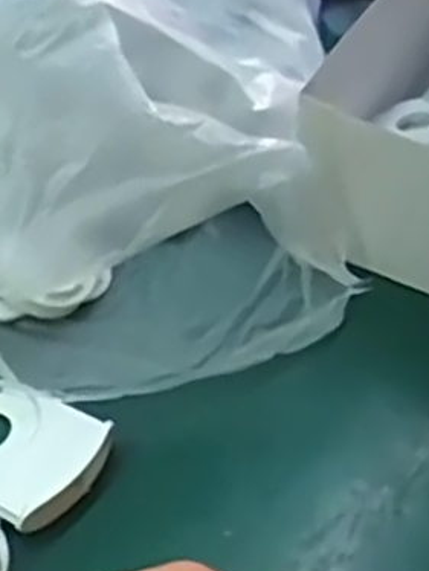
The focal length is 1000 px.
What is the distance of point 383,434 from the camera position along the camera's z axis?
44.9cm

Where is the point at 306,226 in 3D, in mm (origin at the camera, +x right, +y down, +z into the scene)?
(46, -29, 504)

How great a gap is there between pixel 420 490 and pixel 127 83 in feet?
0.716

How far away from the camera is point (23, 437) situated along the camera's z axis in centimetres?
44.6

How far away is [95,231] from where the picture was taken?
469 mm

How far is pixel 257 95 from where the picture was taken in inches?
19.31

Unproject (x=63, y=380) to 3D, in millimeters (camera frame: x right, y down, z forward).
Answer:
(-68, 44, 463)

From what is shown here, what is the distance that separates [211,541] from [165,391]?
7.6cm

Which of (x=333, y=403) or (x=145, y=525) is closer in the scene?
(x=145, y=525)

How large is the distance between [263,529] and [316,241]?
15.8 centimetres

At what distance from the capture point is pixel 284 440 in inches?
17.71

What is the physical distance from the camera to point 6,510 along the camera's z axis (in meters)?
0.417

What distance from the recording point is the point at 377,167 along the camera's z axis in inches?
18.21

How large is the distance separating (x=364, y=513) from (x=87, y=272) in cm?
17.3

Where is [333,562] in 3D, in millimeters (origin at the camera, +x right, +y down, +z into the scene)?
(49, 114, 403)

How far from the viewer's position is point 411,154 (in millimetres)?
446

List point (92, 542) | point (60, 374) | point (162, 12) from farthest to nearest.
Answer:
point (162, 12) → point (60, 374) → point (92, 542)

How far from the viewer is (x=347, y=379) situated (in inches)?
18.67

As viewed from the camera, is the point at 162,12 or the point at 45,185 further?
the point at 162,12

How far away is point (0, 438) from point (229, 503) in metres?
0.108

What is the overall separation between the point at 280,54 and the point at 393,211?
0.349 ft

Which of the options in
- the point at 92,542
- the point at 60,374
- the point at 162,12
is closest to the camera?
the point at 92,542

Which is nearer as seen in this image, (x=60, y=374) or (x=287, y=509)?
(x=287, y=509)
